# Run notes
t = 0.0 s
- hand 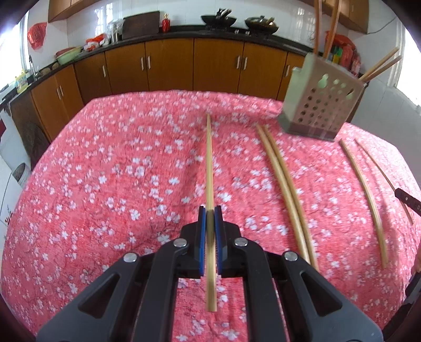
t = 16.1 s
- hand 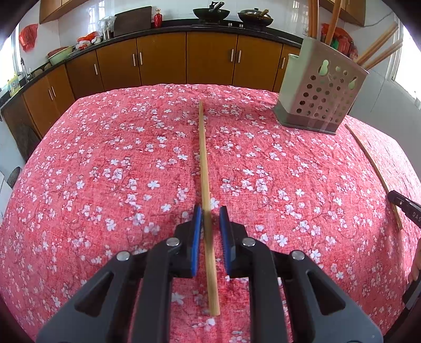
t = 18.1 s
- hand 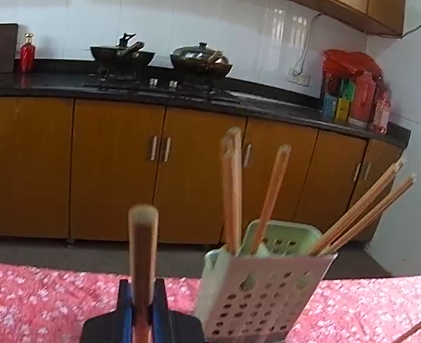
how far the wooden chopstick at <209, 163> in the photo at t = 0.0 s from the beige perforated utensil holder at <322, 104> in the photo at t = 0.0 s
20.8 cm

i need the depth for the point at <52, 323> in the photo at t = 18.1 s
31.1 cm

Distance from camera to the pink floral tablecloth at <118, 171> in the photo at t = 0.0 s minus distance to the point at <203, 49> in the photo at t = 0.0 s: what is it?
-77.7 cm

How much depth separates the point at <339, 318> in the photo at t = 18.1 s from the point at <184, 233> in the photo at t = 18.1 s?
114.9 cm

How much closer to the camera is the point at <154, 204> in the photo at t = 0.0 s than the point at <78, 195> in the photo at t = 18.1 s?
120.3 cm

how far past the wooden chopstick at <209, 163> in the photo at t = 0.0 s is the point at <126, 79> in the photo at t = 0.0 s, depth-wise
90.7 cm

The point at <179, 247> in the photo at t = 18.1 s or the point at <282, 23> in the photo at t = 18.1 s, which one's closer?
The point at <179, 247> in the photo at t = 18.1 s

